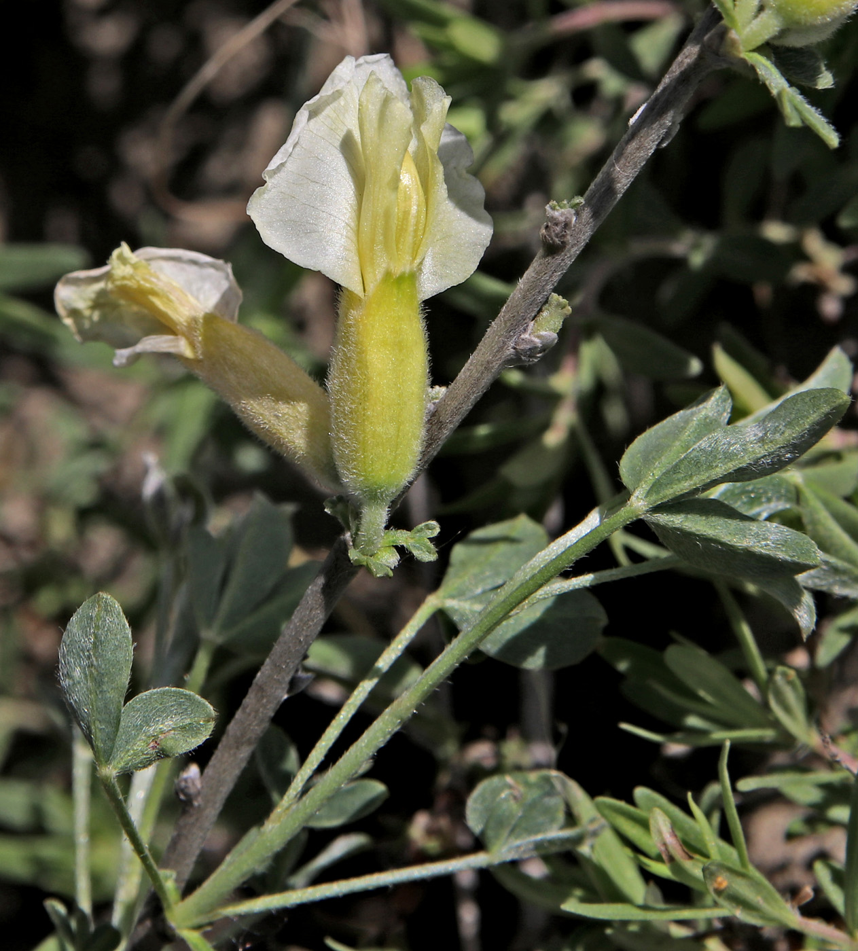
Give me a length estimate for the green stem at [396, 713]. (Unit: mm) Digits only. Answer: 32
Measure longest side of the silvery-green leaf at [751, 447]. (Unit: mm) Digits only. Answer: 11
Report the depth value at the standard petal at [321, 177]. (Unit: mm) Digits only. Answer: 73
